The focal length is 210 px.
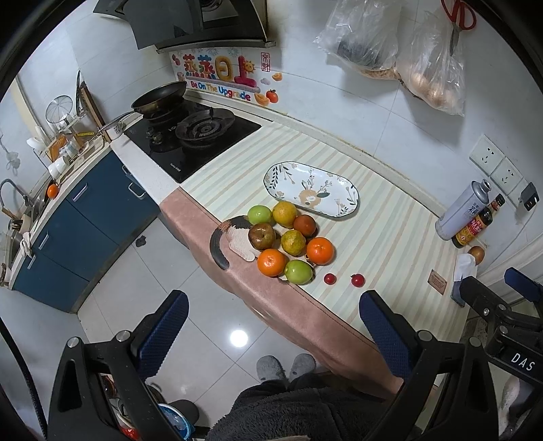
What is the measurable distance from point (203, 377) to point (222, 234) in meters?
0.985

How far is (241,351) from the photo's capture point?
1.036 m

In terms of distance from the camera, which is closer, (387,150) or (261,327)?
(387,150)

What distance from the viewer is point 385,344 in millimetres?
77

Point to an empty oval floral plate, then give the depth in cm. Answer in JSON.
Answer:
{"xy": [312, 189], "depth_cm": 59.0}

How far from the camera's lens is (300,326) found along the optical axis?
0.417m

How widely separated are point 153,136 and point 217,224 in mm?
554

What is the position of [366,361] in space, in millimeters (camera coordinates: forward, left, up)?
(365, -209, -293)

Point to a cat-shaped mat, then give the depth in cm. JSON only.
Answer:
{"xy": [233, 242], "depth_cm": 51.8}

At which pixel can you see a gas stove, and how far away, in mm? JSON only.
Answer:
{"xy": [189, 139], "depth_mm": 663}

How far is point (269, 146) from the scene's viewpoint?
0.700m

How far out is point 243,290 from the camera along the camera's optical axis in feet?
1.542

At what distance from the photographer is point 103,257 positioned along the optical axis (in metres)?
1.160

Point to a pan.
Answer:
[159, 98]

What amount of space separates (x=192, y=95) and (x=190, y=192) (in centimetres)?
80.1

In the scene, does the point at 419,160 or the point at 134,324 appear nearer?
the point at 419,160

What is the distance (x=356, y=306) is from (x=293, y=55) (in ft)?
2.481

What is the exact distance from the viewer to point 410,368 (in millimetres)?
54

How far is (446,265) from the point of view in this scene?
46.6 centimetres

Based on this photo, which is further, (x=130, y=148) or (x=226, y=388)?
(x=226, y=388)

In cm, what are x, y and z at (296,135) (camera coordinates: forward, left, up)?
(73.1, -9.1, 36.0)
